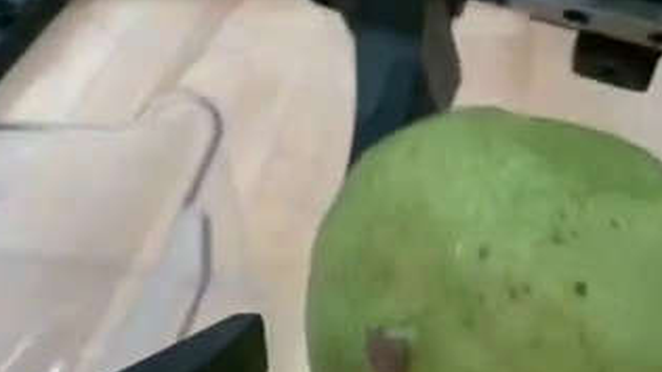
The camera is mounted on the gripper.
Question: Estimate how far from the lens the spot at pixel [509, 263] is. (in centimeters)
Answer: Close to 8.0 cm.

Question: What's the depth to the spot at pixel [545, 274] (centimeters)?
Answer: I'd say 7.8 cm.

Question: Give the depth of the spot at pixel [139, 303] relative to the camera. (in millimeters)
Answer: Maybe 332 mm.

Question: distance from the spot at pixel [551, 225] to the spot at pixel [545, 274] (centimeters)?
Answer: Just about 0.7 cm.

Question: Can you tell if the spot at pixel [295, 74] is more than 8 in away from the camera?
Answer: yes

